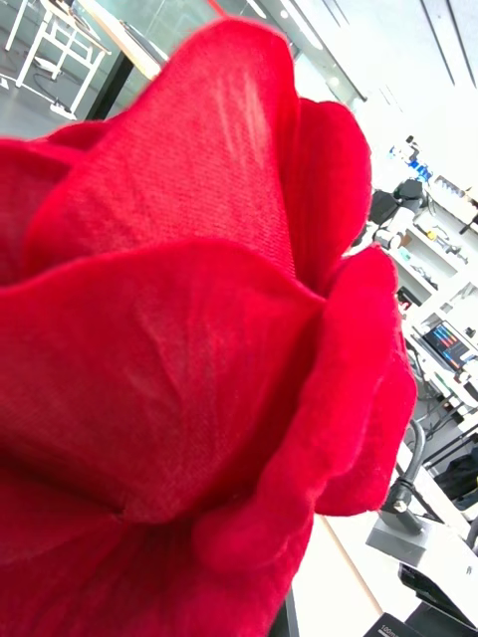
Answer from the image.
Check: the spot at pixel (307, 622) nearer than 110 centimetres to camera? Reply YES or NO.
YES

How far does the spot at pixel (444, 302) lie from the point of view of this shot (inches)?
189.5 inches

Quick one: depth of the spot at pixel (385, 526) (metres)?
0.185 metres

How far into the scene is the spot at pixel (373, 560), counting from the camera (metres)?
0.643 metres

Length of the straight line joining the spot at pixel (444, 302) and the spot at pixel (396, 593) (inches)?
190.5 inches

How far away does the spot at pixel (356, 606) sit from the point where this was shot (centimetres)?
55.1 centimetres

